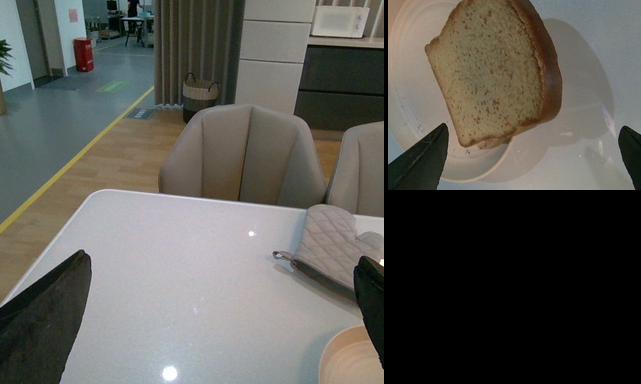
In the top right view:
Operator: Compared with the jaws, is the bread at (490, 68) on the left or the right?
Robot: left
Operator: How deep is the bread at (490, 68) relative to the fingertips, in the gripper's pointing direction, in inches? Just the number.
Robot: 2.2
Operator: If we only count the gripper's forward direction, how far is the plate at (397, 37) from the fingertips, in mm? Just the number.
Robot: 171
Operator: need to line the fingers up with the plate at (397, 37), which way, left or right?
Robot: left
